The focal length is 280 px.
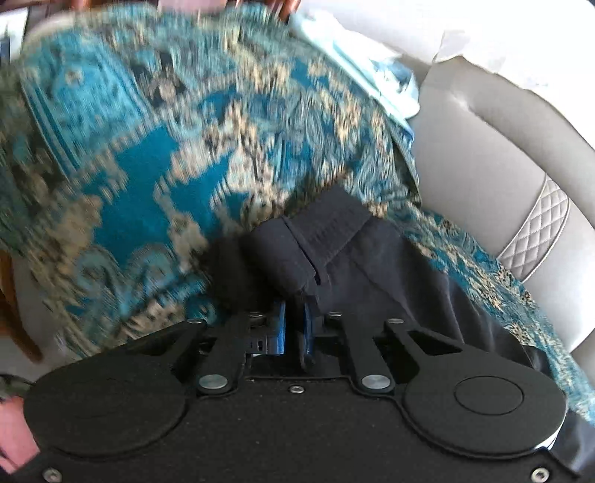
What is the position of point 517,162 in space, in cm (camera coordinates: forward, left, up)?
(40.6, -43.8, 13.8)

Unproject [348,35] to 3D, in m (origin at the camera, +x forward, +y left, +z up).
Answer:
(0.511, -0.119, 0.456)

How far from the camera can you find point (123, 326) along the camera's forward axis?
134mm

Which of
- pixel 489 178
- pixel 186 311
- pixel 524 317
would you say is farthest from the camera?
pixel 489 178

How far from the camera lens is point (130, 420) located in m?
0.039

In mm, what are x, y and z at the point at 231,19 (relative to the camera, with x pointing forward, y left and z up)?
(238, 74, 241)

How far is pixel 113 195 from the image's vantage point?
0.450 ft

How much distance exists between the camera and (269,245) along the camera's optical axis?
0.150 m

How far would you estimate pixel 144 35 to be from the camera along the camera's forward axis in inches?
6.28

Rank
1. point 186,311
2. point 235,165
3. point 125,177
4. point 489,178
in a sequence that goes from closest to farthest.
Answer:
point 125,177
point 186,311
point 235,165
point 489,178

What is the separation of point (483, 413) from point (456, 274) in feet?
1.080

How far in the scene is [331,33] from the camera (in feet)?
1.440

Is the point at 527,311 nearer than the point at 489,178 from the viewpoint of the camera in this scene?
Yes

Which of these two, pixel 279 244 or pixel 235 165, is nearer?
pixel 279 244

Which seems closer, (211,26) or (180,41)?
(180,41)

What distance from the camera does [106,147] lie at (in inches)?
5.22

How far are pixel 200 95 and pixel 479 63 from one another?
0.595 meters

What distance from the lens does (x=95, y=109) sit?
12.7 cm

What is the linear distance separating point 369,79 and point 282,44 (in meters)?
0.182

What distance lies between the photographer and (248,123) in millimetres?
216

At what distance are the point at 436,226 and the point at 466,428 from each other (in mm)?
475

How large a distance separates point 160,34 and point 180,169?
13.4cm

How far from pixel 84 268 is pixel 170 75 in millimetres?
145
